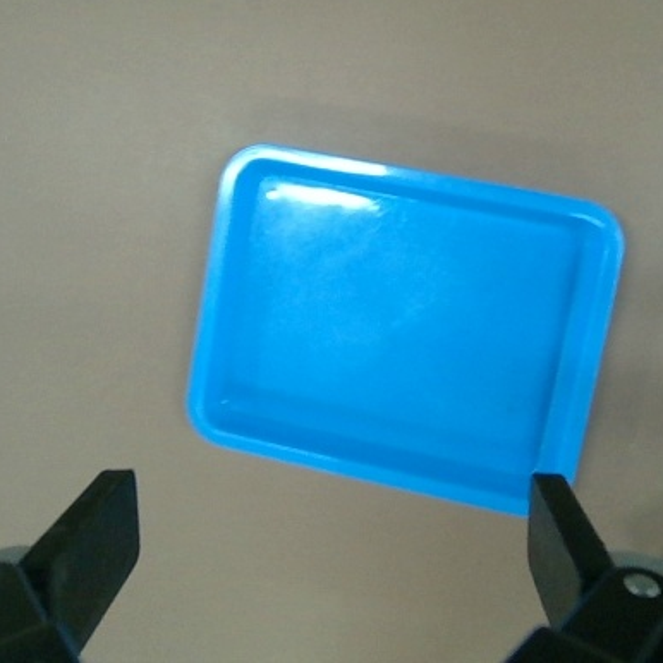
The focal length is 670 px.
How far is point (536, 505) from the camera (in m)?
0.142
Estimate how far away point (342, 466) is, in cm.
56.8
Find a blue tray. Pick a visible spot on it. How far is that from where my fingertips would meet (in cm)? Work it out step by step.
Where the fingertips would meet: pixel (332, 509), depth ≈ 16.4 cm
Blue tray: pixel (401, 328), depth ≈ 58.0 cm
Forward = object depth - fingertip depth = 58.0 - 16.4 = 41.6 cm
Right of the fingertips ≈ 3.3 cm
Down from the fingertips ≈ -0.1 cm
Total distance = √(forward² + right² + down²) = √(41.6² + 3.3² + (-0.1)²) = 41.7 cm
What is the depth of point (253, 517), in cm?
61.0
